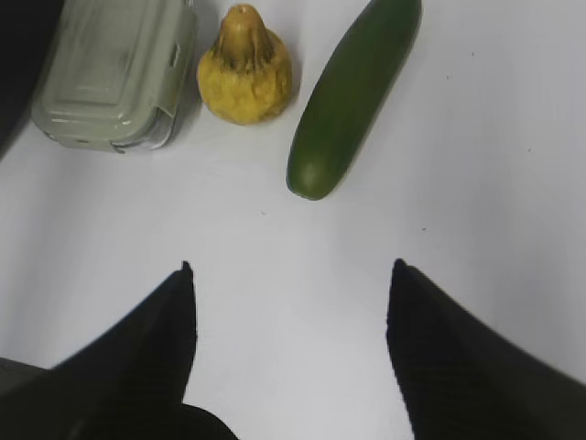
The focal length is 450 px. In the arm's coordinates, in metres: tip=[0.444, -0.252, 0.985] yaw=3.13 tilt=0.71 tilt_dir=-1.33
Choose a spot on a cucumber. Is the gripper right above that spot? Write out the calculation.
Cucumber: pixel (363, 68)
Where the gripper would land: (346, 312)
Offset right in the picture ~ 0.021 m
Offset up in the picture ~ 0.161 m
Picture right, in the arm's axes = (cos(yaw), sin(yaw)) = (cos(3.13), sin(3.13)) = (-1.000, 0.012)
Picture up, in the arm's axes = (-sin(yaw), cos(yaw)) = (-0.012, -1.000)
Move = offset right * picture right + offset up * picture up = 0.021 * (-1.000, 0.012) + 0.161 * (-0.012, -1.000) = (-0.023, -0.161) m
Goal = tip + move = (0.444, -0.252) + (-0.023, -0.161) = (0.421, -0.413) m
Distance to move = sqrt((-0.023)**2 + (-0.161)**2) = 0.163 m
Lined up (within 0.02 m)? 0.163 >= 0.02, so no
